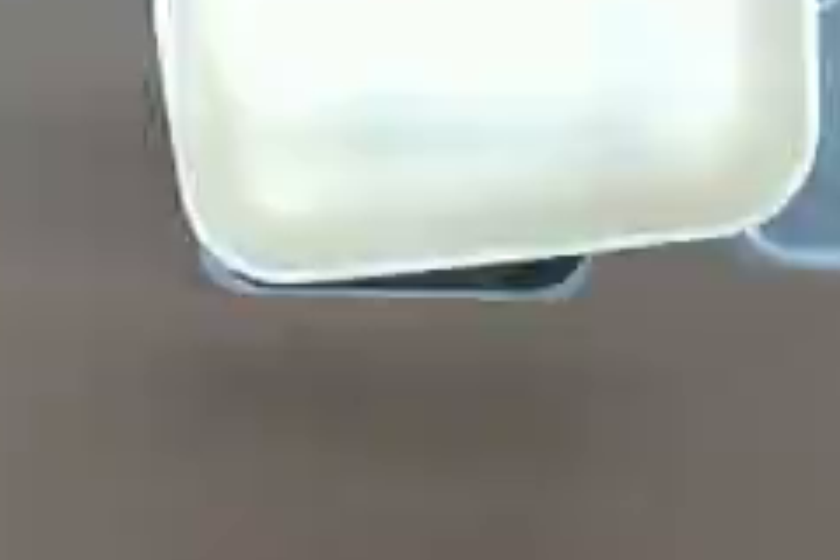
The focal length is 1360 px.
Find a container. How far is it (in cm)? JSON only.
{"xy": [544, 57], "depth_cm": 45.8}
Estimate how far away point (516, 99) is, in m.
0.464
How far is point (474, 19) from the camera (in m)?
0.460
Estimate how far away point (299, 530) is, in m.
0.560
